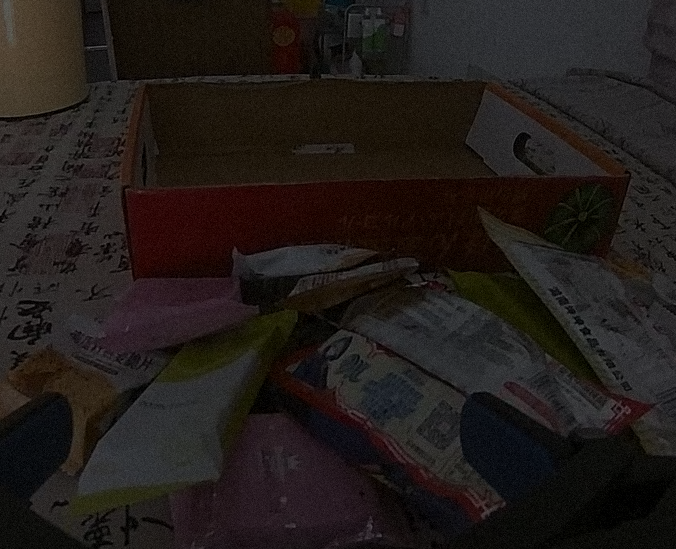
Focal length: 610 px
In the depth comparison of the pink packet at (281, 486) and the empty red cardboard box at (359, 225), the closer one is the pink packet.
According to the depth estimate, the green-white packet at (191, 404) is 218 millimetres from the camera.
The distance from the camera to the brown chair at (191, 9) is 1214 millimetres.
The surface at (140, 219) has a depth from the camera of 312 millimetres.
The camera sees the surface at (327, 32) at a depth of 2277 millimetres.
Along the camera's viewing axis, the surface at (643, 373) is 242 millimetres out.
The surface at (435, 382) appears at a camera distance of 215 millimetres.
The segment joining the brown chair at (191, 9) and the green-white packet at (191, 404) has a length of 1205 millimetres.
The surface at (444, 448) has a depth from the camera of 195 millimetres.
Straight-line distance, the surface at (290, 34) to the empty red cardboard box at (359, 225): 1833 millimetres.
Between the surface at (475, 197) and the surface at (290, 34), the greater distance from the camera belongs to the surface at (290, 34).
